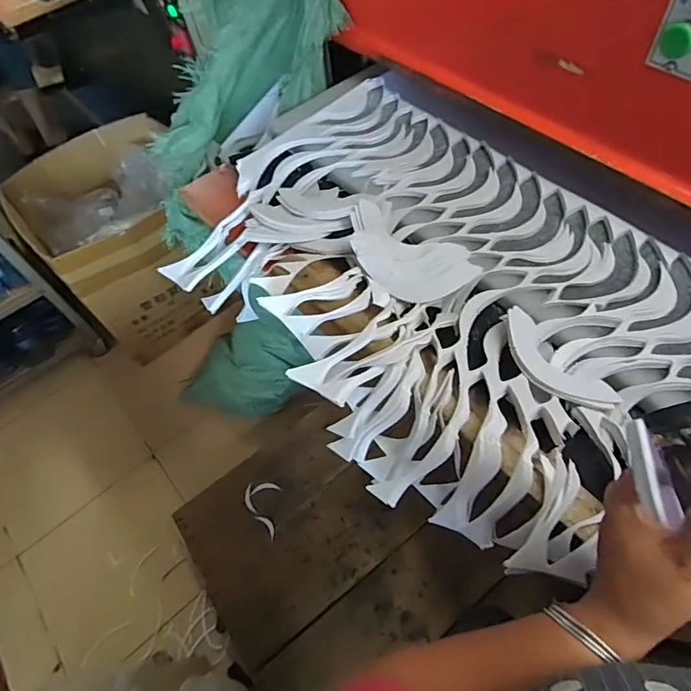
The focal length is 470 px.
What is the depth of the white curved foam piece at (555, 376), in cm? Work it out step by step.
Opposite edges: (507, 314), (614, 407)
Real size ≈ 18.1 cm
Size in pixels = √((614 - 507)² + (407 - 314)²) = 142 px
Distance from the camera = focal length · real size / size in pixels = 470 · 18.1 / 142 = 59.9 cm
